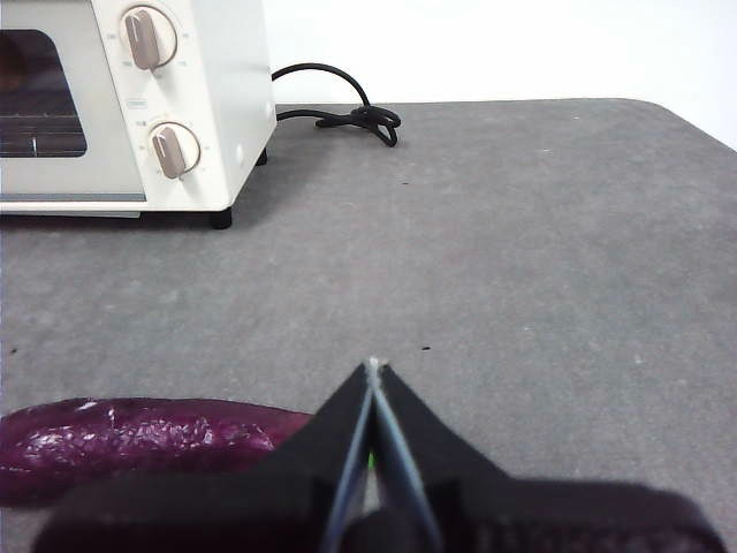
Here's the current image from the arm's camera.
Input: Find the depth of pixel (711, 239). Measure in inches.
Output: 16.6 in
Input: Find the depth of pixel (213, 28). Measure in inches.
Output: 14.5 in
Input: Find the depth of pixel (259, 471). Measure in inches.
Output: 3.0 in
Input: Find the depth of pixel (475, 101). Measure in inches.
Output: 30.0 in
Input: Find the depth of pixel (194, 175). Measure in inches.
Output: 15.4 in
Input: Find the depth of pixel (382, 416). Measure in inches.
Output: 4.1 in
